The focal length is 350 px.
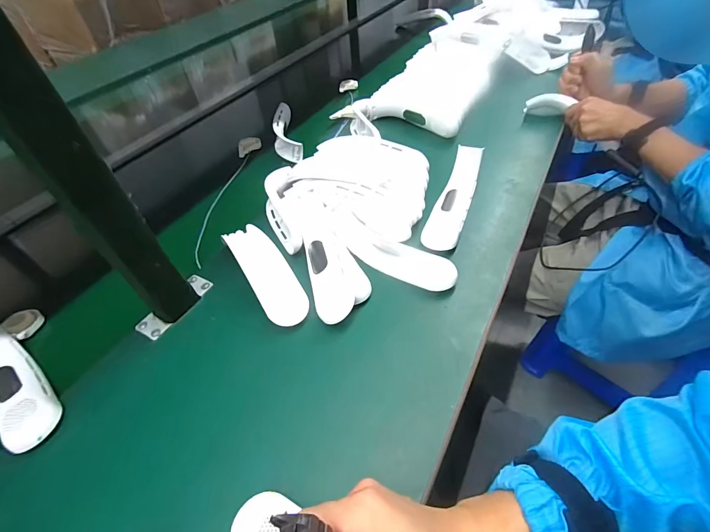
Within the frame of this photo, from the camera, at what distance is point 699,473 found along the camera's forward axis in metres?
0.230

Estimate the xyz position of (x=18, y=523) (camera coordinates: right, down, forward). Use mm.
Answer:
(-309, 237, 326)

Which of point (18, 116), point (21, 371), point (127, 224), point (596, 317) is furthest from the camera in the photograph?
point (596, 317)

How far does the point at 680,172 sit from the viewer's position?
1.826 ft

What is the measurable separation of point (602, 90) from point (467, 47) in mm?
359

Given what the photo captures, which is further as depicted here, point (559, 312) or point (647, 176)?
point (559, 312)

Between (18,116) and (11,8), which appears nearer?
(18,116)

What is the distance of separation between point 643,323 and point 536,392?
50.1 centimetres

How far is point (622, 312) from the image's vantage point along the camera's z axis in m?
0.710

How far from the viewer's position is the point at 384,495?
0.728 ft

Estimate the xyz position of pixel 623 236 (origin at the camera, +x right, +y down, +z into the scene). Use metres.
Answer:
(0.547, -0.060, 0.722)

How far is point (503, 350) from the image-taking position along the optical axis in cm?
115.4

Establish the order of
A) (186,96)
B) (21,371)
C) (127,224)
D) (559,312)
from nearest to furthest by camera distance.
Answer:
(127,224) < (21,371) < (559,312) < (186,96)

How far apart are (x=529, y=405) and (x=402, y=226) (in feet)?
2.967

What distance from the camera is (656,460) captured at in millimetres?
238

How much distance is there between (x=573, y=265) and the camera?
2.493 ft

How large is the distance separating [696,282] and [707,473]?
0.573 metres

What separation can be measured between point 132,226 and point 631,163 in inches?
32.37

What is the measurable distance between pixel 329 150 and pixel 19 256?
3.281 ft

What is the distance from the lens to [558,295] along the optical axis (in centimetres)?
81.8

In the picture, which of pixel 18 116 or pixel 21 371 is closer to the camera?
pixel 18 116

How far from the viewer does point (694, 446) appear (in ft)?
0.773

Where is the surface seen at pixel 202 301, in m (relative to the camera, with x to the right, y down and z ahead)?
(-0.203, 0.047, 0.472)
